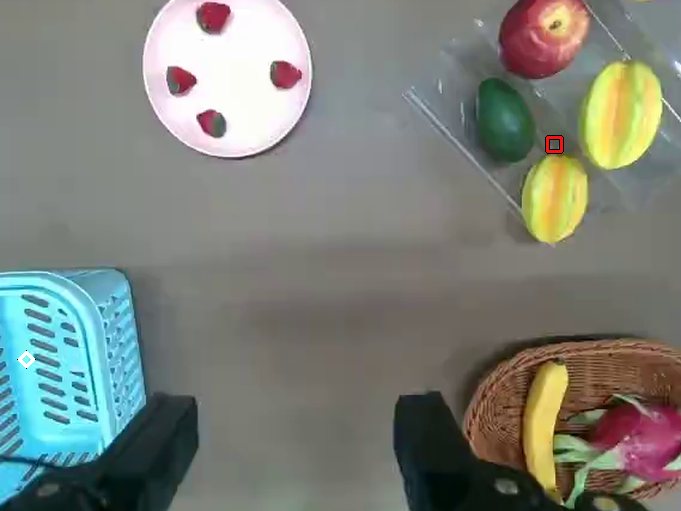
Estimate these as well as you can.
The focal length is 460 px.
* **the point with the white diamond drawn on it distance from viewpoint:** 0.615 m
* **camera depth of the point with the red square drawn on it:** 0.602 m
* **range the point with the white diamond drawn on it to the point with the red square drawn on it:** 0.761 m
